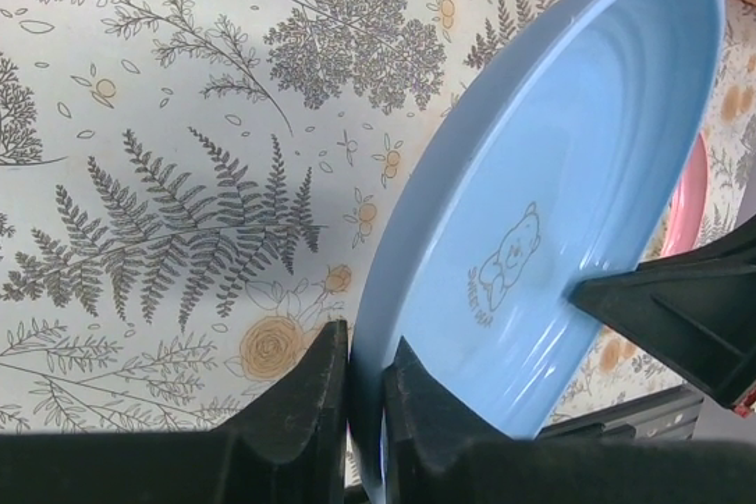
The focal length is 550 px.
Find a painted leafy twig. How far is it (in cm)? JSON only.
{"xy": [191, 238], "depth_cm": 27.2}
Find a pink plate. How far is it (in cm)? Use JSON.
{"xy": [689, 198], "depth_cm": 51.9}
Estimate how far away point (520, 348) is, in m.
0.237
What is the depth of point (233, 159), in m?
0.273
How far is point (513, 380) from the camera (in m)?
0.236
